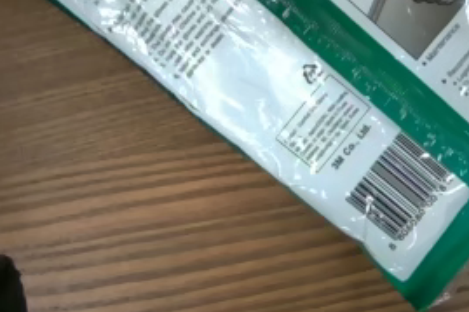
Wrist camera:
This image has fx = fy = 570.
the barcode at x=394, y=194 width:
0.036 meters
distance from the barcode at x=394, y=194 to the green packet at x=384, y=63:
0.054 meters
